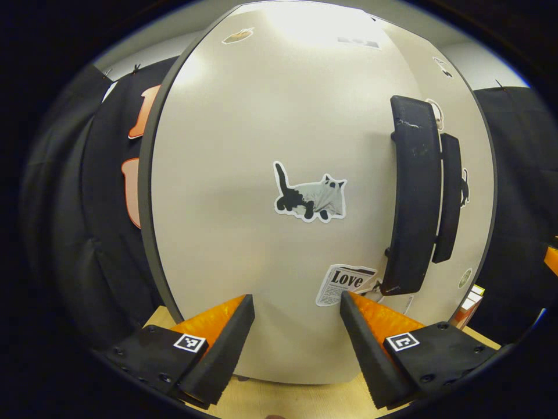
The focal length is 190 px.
Q1. Between the point at (264, 174) and the point at (343, 94), how far is it (cm)?
A1. 10.0

Q2. What's the camera depth reading for the point at (261, 163) (cm)?
A2. 13.6

Q3. How far does the point at (343, 94) lie from the point of view of this shot (cm)?
A3. 11.7

Q4. Less than 10 centimeters between the lens and the point at (264, 174)? Answer yes or no.
A4. No.

Q5. What depth would a depth sensor at the camera report for the point at (335, 245) (cm)?
A5. 13.8

Q6. is the camera less than 7.2 centimeters away from the point at (178, 156)
Answer yes or no.
A6. No.

Q7. what is distance of the point at (239, 194) to the camera
In cm, please.
A7. 14.2

Q8. Distance from the point at (335, 245) to the point at (239, 194) (cm)?
A8. 8.7

